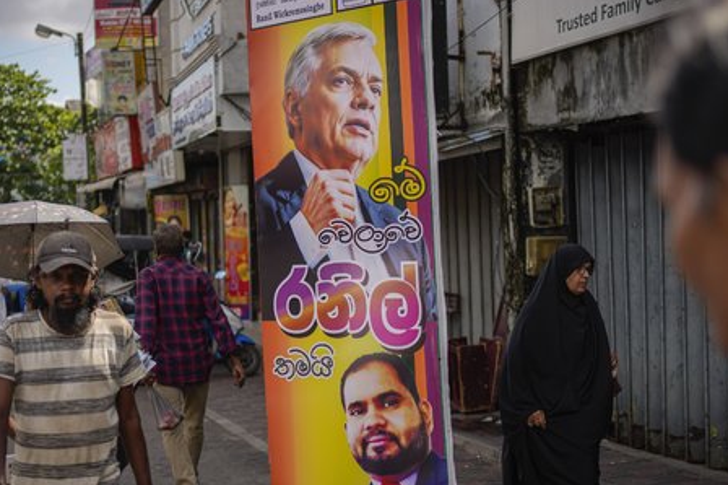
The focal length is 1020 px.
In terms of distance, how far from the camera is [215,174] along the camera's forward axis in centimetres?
2161

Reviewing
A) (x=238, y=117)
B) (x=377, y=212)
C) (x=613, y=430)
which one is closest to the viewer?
(x=377, y=212)

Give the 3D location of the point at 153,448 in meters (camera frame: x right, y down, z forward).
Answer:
(-1.93, 1.88, 9.39)

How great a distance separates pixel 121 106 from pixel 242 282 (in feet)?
25.3

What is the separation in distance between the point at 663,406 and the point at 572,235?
163cm

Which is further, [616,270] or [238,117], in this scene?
[238,117]

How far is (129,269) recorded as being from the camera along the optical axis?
16793 millimetres

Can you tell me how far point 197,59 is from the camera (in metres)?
16.8

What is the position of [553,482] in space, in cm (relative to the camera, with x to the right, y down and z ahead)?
(113, 143, 608)

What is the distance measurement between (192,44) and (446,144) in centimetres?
855

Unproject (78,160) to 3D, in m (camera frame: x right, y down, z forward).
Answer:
(-8.22, -2.36, 29.78)

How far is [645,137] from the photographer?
25.7 ft

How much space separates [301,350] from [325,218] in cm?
66

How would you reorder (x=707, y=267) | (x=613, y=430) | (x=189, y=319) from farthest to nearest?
(x=613, y=430) → (x=189, y=319) → (x=707, y=267)

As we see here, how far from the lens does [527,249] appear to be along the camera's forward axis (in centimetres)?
908

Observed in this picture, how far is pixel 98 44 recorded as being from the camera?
24079 mm

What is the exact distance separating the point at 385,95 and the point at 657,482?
3921 mm

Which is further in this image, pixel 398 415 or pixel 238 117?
pixel 238 117

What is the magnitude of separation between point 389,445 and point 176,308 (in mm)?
2811

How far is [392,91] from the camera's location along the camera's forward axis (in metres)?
4.69

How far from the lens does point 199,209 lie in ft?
75.9

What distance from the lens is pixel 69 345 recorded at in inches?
148

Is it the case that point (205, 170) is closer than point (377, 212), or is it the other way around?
point (377, 212)
